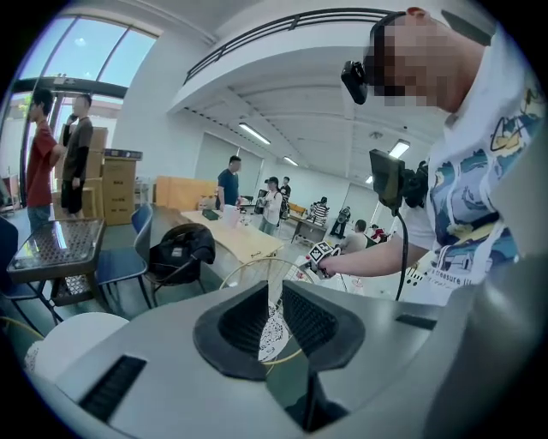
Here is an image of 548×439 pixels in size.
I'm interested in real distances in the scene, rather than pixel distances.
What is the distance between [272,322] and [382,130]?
2.941m

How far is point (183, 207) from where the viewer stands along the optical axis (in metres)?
3.384

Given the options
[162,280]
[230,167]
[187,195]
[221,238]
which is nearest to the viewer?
[162,280]

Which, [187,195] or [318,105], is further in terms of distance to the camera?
[187,195]

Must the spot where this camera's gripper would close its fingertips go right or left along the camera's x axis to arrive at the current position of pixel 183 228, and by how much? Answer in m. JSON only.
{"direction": "left", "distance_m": 0.763}

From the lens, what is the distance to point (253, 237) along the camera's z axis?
160.9 centimetres

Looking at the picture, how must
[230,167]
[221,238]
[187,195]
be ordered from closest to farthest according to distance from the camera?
[221,238] → [230,167] → [187,195]

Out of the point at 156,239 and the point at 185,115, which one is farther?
the point at 185,115

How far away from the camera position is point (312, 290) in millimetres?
86

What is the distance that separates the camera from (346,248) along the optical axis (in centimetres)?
242.4

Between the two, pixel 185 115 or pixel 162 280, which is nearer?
pixel 162 280

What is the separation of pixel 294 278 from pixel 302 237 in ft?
9.816

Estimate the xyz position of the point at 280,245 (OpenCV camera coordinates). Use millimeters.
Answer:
(73, 332, 1597)

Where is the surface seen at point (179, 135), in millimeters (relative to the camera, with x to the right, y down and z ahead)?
(-2558, -2265, 2650)

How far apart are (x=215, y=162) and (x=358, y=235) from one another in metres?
4.551

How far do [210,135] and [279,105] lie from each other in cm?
248.7

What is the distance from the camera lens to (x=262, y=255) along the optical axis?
1.266 metres

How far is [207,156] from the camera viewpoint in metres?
3.604

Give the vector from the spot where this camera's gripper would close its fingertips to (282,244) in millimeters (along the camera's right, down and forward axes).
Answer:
(88, 274, 1514)

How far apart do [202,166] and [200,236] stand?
3697mm

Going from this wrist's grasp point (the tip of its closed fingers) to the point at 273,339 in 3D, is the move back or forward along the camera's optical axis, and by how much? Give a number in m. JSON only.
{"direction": "forward", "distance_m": 0.378}

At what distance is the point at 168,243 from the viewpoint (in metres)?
0.866

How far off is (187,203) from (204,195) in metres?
0.562

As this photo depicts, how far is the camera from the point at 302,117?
2193 millimetres

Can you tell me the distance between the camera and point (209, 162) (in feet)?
12.266

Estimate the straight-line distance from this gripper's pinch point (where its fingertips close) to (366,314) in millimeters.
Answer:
72

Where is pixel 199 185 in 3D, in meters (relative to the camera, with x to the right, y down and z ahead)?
(-2.293, -1.020, 3.547)
